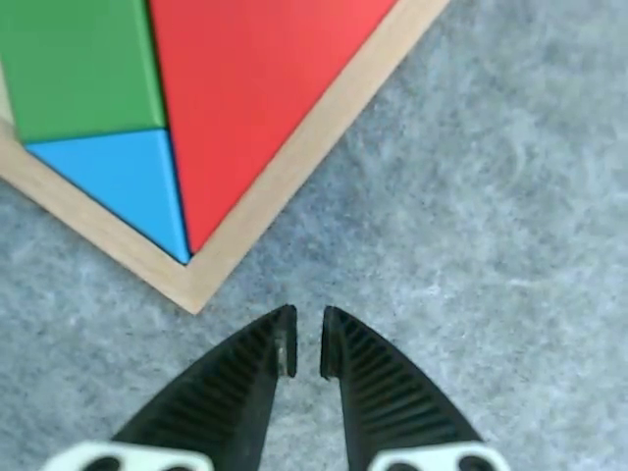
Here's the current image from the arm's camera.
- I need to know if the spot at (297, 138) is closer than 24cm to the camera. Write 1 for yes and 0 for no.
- 1
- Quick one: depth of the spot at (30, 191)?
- Approx. 11.1cm
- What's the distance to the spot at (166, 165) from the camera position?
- Approx. 10.9cm
